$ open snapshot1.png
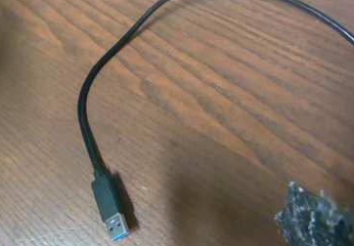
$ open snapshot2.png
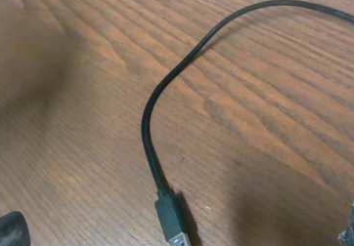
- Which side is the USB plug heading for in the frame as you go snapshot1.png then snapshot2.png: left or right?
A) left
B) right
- B
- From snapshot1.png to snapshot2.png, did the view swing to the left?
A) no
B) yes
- B
